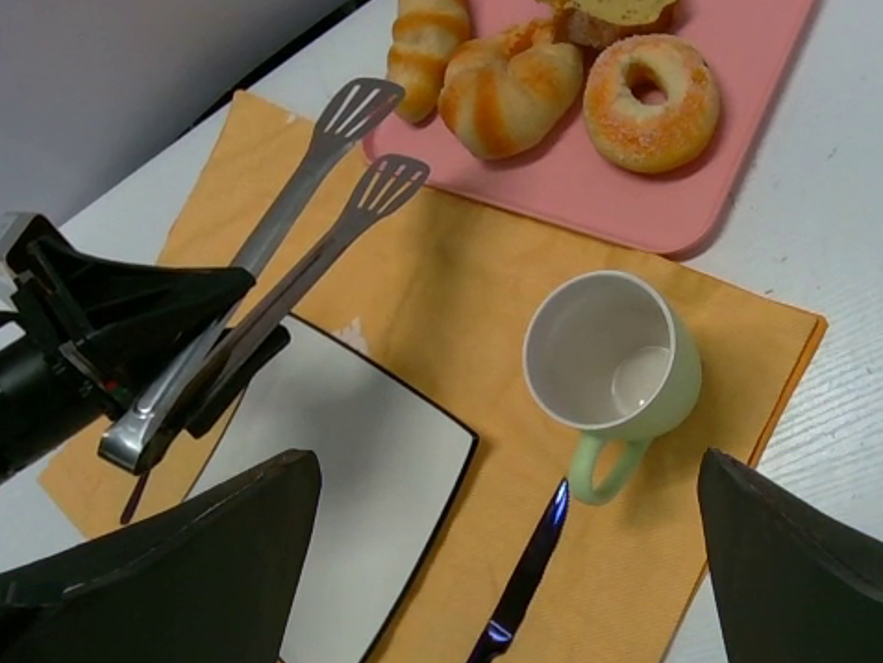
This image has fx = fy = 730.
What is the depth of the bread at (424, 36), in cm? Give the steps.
Real size ≈ 5.4 cm
Edge pixels: (392, 30), (461, 44)
Size in the image = sqrt((461 - 392)^2 + (44 - 30)^2) = 70 px
Depth = focal length * real size / size in the image = 730 * 5.4 / 70 = 56.3 cm
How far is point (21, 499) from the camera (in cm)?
70.0
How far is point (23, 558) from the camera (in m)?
0.683
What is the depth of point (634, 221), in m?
0.476
